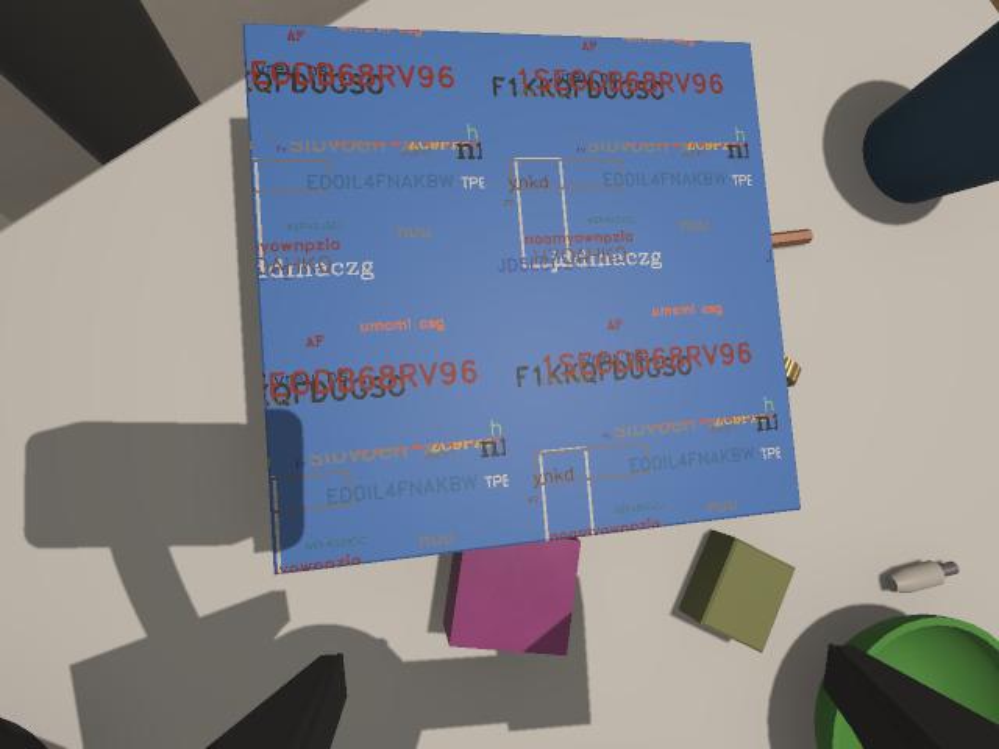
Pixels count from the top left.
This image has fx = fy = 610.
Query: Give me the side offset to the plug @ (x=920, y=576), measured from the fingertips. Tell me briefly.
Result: Looks like 160 mm to the right.
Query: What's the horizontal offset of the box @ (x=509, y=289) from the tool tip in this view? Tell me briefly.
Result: Close to 16 mm to the left.
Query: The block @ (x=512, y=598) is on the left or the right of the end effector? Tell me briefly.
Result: From what I can see, left.
